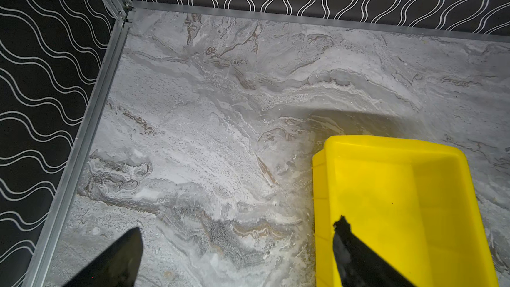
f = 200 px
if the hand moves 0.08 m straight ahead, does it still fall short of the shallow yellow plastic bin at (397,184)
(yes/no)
Yes
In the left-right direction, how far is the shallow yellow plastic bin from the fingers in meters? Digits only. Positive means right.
0.25
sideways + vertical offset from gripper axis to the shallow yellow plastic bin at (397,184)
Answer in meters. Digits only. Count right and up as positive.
(0.25, -0.12)
